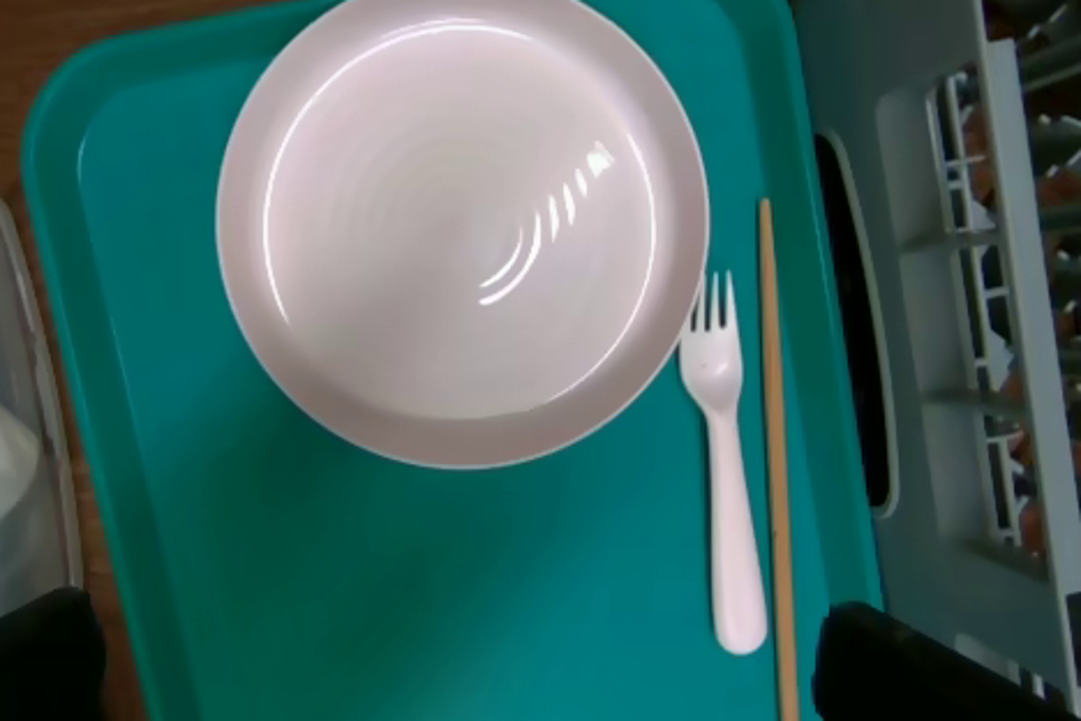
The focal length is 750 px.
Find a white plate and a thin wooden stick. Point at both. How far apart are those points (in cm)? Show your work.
White plate: at (463, 181), depth ≈ 29.6 cm
Thin wooden stick: at (786, 636), depth ≈ 31.2 cm
Offset across the image ≈ 23.0 cm
Depth offset = 31.2 - 29.6 = 1.6 cm
Distance = √(offset across the image² + depth offset²) = √(23.0² + 1.6²) = 23.1 cm
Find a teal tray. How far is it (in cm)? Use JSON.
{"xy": [405, 620], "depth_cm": 31.4}
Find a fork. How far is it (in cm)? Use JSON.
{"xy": [707, 338], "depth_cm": 30.1}
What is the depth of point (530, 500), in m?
0.311
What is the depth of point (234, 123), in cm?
30.0
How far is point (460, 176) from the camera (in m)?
0.296
